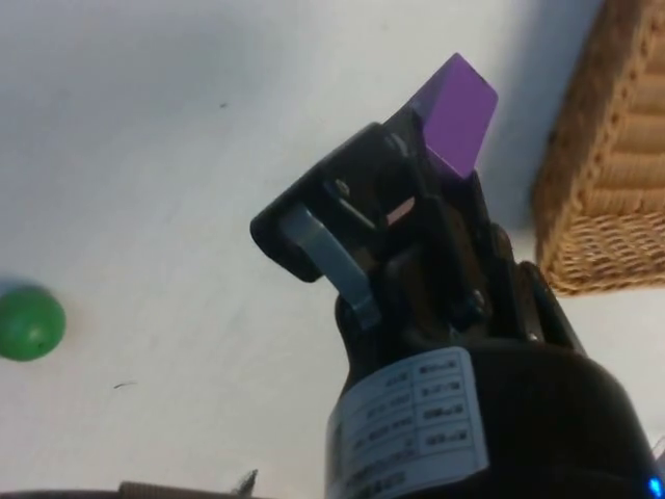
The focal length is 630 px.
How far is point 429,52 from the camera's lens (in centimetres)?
36.5

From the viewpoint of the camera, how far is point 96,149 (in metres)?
0.352

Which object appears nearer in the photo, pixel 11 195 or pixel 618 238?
pixel 11 195

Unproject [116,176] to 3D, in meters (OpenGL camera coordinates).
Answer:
(-0.125, 0.048, -0.364)

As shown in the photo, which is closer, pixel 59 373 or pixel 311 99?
pixel 311 99

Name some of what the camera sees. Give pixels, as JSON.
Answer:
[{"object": "purple block", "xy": [454, 113]}]

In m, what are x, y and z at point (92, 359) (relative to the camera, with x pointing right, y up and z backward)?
(-0.166, -0.068, -0.438)

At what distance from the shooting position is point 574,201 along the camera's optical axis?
1.204 feet

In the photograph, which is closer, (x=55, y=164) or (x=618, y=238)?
(x=55, y=164)

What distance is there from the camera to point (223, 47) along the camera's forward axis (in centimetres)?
33.5

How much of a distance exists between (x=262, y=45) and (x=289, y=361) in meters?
0.243

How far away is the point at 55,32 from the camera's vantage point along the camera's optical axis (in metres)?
0.313

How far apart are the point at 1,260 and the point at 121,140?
0.106 metres

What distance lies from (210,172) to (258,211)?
4.1 centimetres

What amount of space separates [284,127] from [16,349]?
0.201 meters

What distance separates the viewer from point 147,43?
0.325 metres

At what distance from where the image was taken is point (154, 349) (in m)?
0.447

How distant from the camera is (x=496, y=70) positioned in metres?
0.381
